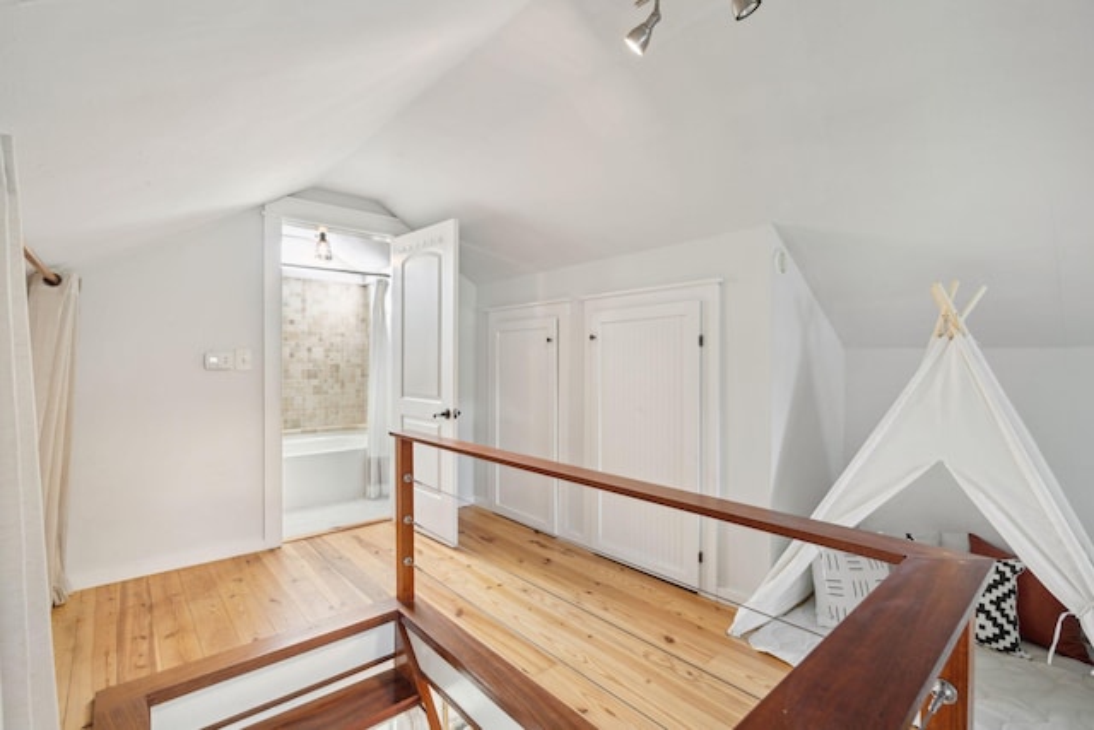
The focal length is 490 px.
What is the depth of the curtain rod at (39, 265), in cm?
215.2
